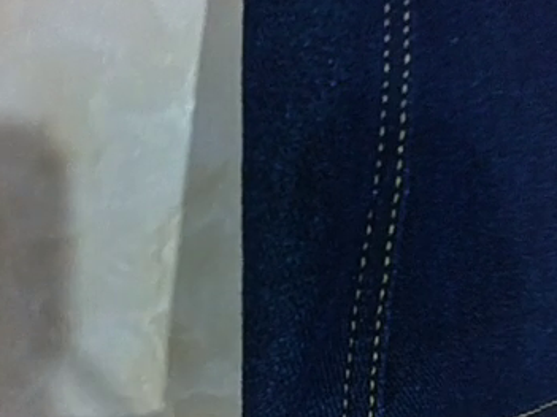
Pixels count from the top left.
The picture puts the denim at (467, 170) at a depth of 14.9 centimetres.
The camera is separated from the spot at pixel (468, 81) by 14.6 centimetres.
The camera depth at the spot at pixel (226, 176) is 12.7 centimetres.
